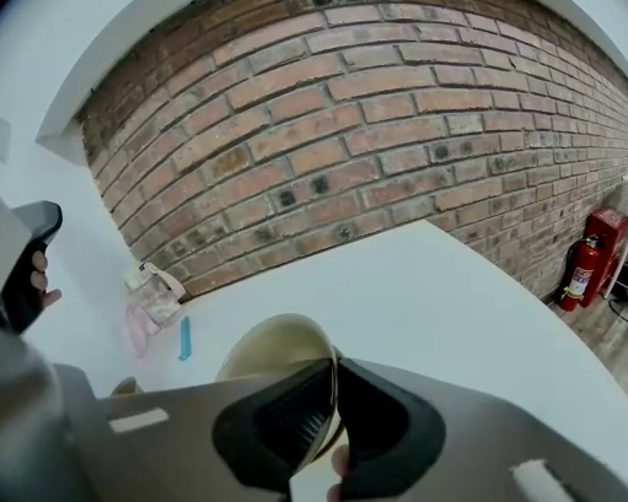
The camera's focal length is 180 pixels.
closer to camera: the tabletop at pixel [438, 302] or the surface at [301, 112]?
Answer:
Should be the tabletop at pixel [438, 302].
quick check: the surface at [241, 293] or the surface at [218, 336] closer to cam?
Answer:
The surface at [218, 336] is the nearer one.
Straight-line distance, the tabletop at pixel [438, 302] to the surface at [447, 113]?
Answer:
418 mm
